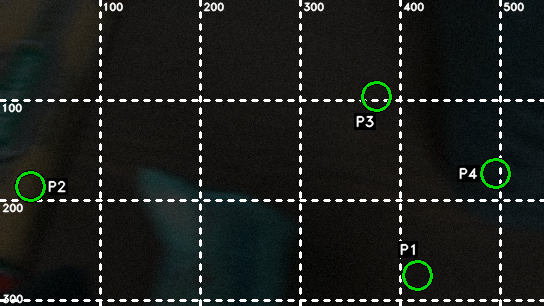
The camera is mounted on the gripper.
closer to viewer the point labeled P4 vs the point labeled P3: the point labeled P4
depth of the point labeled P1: 332 mm
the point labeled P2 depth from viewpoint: 331 mm
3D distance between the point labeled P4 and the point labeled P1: 73 mm
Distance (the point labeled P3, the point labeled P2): 205 mm
